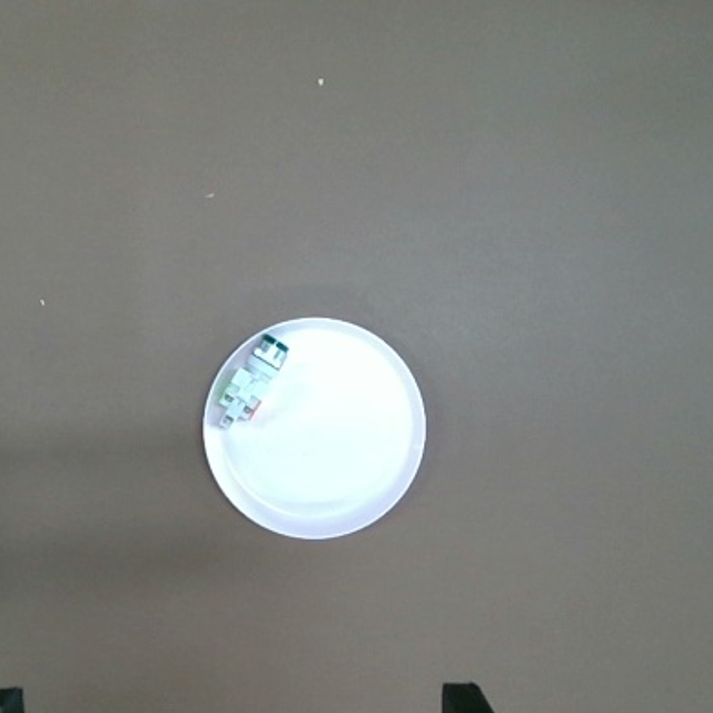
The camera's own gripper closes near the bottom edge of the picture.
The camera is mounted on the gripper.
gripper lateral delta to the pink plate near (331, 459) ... 5.9 centimetres to the right
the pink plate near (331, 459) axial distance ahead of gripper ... 44.2 centimetres
